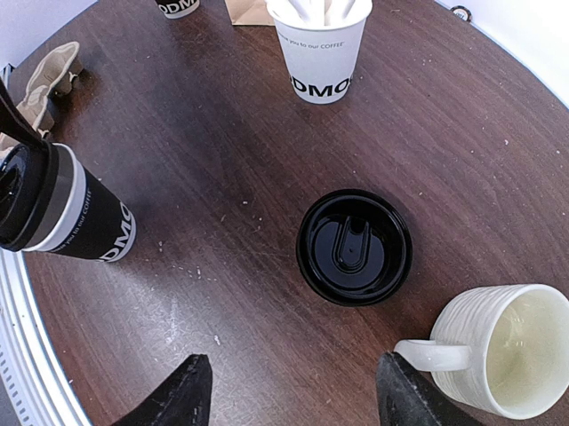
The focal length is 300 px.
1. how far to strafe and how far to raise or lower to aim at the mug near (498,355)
Approximately 17.9 centimeters right and 10.7 centimeters down.
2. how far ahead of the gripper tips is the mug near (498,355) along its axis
6.8 centimeters or so.
